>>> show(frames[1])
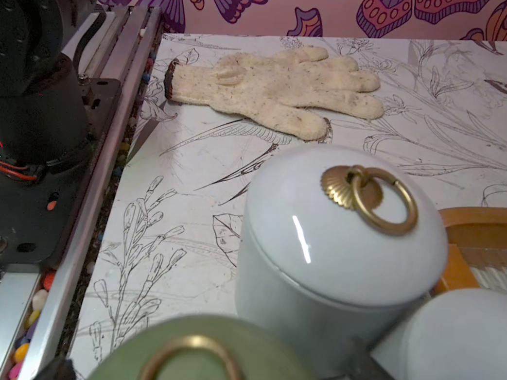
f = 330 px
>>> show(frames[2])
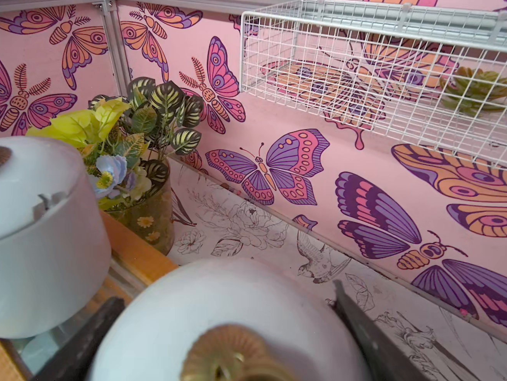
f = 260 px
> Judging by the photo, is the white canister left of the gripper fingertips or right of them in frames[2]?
left
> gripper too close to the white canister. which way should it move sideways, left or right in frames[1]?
left
